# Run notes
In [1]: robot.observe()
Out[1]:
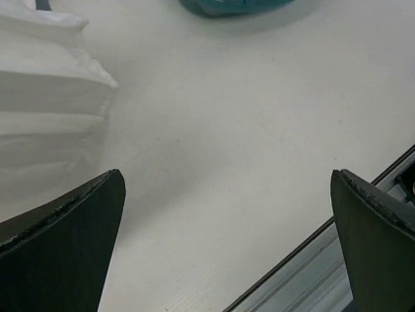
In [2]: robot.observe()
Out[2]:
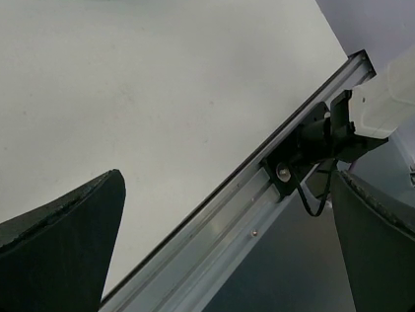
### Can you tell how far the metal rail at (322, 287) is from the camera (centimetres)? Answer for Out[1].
48.3 cm

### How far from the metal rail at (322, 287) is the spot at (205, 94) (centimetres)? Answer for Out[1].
28.9 cm

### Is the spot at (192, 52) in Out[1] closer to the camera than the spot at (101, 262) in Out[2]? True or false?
false

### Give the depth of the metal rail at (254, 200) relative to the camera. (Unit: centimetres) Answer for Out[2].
54.4 cm

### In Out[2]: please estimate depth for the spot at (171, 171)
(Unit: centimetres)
47.9 cm

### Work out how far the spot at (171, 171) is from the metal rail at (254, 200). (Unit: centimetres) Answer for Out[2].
13.3 cm

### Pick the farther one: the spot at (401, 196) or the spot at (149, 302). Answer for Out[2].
the spot at (401, 196)

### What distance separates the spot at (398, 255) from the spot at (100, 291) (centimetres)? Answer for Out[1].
9.1 cm

